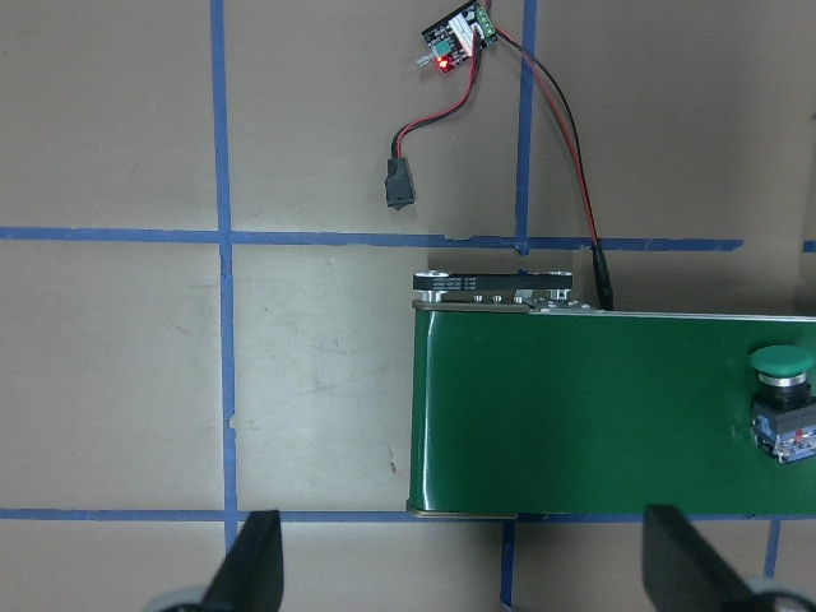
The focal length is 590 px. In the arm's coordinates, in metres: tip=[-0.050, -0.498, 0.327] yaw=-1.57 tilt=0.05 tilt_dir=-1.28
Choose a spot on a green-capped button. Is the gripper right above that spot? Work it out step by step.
Green-capped button: at (780, 360)
Going straight down, the gripper lands at: (414, 352)
Offset right in the image ≈ 0.259 m
Offset up in the image ≈ -0.010 m
Image right, in the arm's axes = (cos(yaw), sin(yaw)) = (cos(-1.57), sin(-1.57)) = (0.001, -1.000)
Image up, in the arm's axes = (-sin(yaw), cos(yaw)) = (1.000, 0.001)
Move = offset right * image right + offset up * image up = 0.259 * (0.001, -1.000) + (-0.010) * (1.000, 0.001) = (-0.010, -0.259) m
Target = tip + move = (-0.050, -0.498) + (-0.010, -0.259) = (-0.060, -0.757) m
Distance to move = sqrt((-0.010)^2 + (-0.259)^2) = 0.259 m
Lined up (within 0.02 m)? 0.259 >= 0.02, so no
